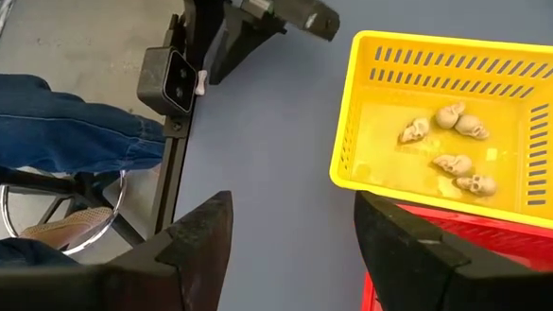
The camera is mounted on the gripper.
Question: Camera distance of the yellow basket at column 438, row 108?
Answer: Around 10.0 in.

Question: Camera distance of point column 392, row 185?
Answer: Around 9.6 in.

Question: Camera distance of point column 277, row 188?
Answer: Around 10.2 in.

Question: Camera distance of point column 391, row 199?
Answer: Around 8.1 in.

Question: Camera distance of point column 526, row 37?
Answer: Around 10.3 in.

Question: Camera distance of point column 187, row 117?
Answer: Around 11.1 in.

